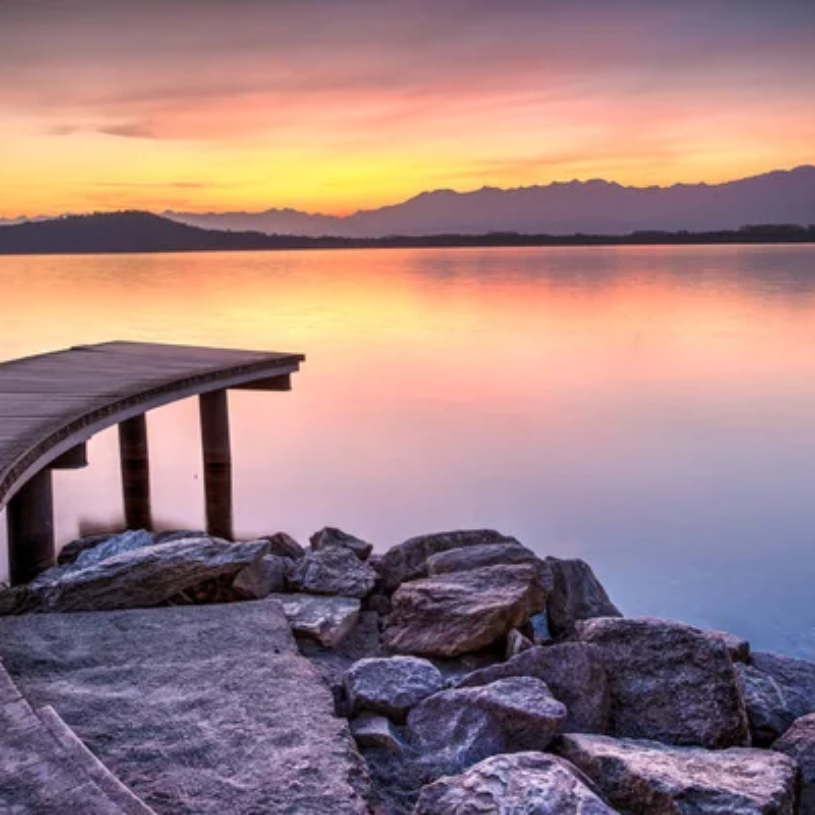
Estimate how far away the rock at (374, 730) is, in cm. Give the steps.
Edges: (351, 732), (396, 733)
Real size: about 20.4 cm
Size in the image = sqrt((396 - 351)^2 + (733 - 732)^2) = 45 px
Focal length: about 900 px
Distance = focal length * real size / size in the image = 900 * 20.4 / 45 = 408.0 cm
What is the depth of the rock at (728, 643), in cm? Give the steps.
Edges: (712, 629), (746, 664)
Real size: about 30.9 cm
Size in the image = sqrt((746 - 712)^2 + (664 - 629)^2) = 49 px
Distance = focal length * real size / size in the image = 900 * 30.9 / 49 = 567.6 cm
